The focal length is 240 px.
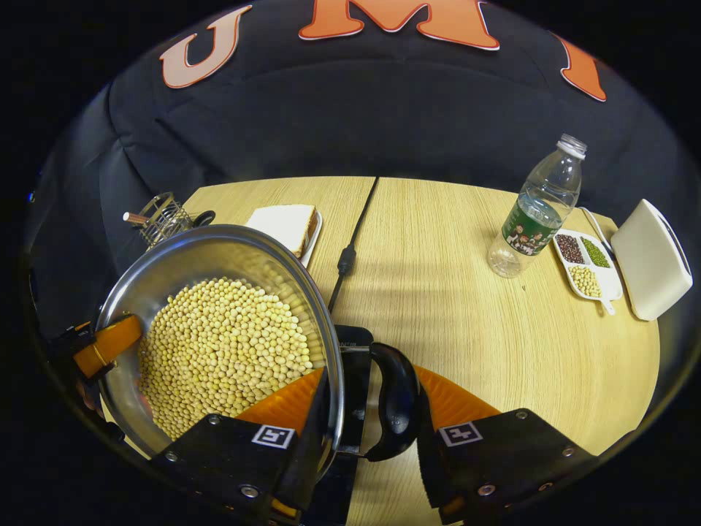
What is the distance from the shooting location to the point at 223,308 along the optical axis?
0.21m

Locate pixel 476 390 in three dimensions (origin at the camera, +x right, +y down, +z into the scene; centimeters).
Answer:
(12.6, 14.0, 18.2)

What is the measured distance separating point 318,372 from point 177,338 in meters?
0.17

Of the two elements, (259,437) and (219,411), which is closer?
(259,437)

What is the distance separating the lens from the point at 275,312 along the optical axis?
20.4cm

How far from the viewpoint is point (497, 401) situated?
169 millimetres

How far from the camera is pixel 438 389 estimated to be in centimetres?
10.1

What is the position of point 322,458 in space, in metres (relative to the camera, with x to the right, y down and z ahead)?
(-0.015, 0.105, 0.077)

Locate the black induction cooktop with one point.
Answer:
(353,390)

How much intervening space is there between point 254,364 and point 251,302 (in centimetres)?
6.9

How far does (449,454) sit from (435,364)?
175 mm

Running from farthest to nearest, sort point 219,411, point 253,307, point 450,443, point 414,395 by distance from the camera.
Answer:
point 253,307, point 219,411, point 414,395, point 450,443

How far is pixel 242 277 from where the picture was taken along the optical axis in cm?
22.2

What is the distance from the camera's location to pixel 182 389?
0.15m

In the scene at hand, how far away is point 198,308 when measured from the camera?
0.21 meters

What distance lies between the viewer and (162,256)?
0.19 m

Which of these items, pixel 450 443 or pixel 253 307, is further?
pixel 253 307

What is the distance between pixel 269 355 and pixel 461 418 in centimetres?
15.7
